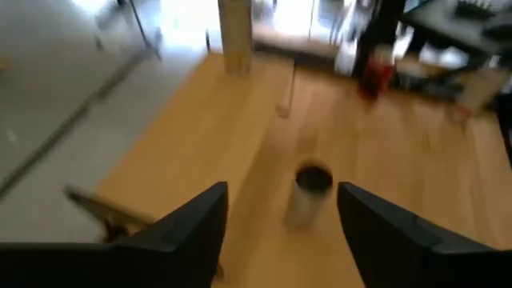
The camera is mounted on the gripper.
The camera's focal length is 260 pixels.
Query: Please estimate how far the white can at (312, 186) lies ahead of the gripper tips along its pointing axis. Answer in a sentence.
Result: The fingertips would draw level with the white can at (312, 186) after a forward move of 0.226 metres.
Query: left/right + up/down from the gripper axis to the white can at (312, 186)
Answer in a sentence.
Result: The sideways and vertical offset from the gripper's axis to the white can at (312, 186) is 0.065 metres right and 0.121 metres down.
